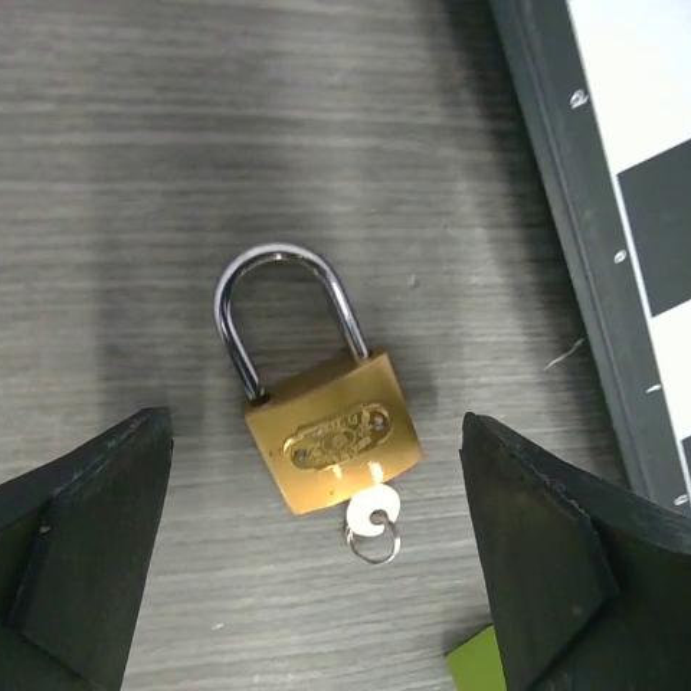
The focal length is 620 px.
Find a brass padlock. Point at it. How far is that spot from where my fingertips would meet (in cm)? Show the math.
Where the fingertips would meet: pixel (311, 424), depth ~ 14.9 cm
Brass padlock: pixel (327, 418), depth ~ 14.5 cm
Ahead = object depth - fingertip depth = 14.5 - 14.9 = -0.4 cm
Right of the fingertips ~ 0.4 cm
Down from the fingertips ~ -0.2 cm
Total distance = sqrt(ahead**2 + right**2 + down**2) = sqrt((-0.4)**2 + 0.4**2 + (-0.2)**2) = 0.6 cm
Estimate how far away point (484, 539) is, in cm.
13.0
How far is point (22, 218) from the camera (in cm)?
13.2
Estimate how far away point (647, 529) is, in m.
0.08
